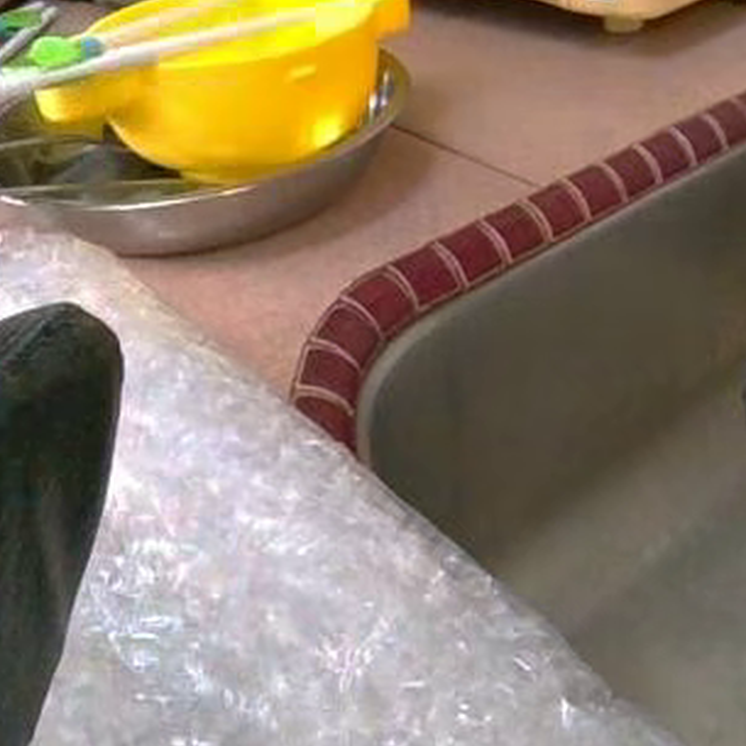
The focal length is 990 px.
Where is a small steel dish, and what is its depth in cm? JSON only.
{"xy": [184, 216], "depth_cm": 30.9}
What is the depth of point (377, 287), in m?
0.303
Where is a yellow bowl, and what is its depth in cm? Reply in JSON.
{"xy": [238, 111], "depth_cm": 32.5}
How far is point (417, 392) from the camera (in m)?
0.304
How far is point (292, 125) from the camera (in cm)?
33.3
